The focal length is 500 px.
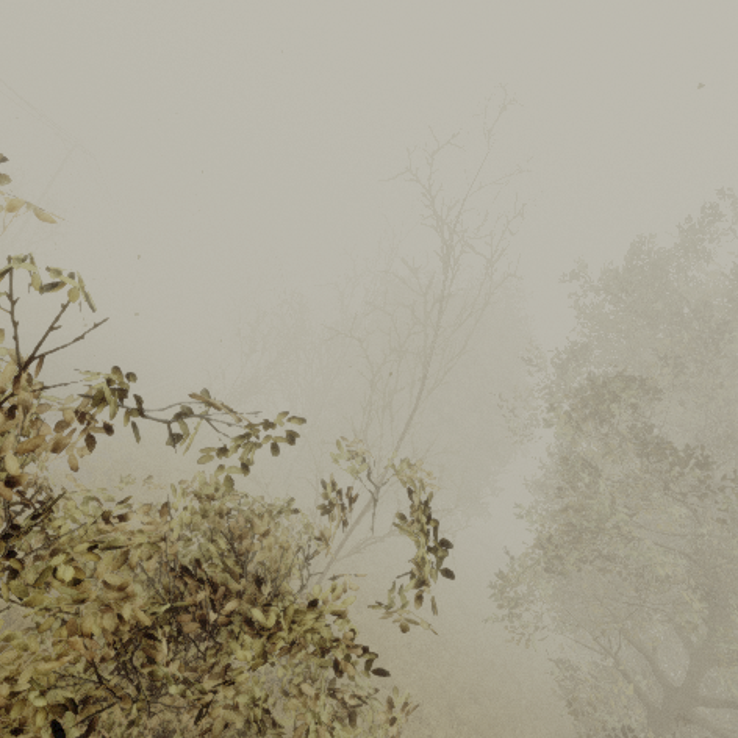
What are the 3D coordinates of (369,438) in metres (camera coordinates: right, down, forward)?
(-0.07, 4.00, 29.14)

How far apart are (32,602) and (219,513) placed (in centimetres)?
175

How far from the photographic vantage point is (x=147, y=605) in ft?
10.8

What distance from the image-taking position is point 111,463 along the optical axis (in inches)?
604

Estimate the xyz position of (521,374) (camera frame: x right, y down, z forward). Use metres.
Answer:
(9.68, 0.32, 32.99)

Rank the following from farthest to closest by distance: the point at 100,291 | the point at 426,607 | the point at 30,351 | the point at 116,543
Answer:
the point at 100,291
the point at 30,351
the point at 426,607
the point at 116,543

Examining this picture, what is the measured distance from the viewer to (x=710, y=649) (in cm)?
1243

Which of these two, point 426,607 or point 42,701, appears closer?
point 42,701

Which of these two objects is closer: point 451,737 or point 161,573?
point 161,573

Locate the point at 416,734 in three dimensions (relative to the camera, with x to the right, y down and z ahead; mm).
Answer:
(1023, 8235, 11667)

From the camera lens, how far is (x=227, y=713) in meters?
3.13

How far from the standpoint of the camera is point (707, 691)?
16.6 m

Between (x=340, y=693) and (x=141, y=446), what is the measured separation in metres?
17.3

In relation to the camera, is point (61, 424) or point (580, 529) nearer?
point (61, 424)

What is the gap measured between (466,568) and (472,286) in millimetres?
17956

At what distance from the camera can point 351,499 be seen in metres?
4.21

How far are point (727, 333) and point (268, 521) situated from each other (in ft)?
39.3

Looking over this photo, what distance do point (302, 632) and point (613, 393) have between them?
858cm

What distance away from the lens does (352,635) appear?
3.33m

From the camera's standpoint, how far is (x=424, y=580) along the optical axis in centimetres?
370

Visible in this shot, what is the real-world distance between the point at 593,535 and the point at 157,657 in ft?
32.1

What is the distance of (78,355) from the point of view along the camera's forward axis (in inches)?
1126

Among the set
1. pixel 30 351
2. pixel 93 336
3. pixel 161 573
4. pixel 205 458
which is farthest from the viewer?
pixel 93 336
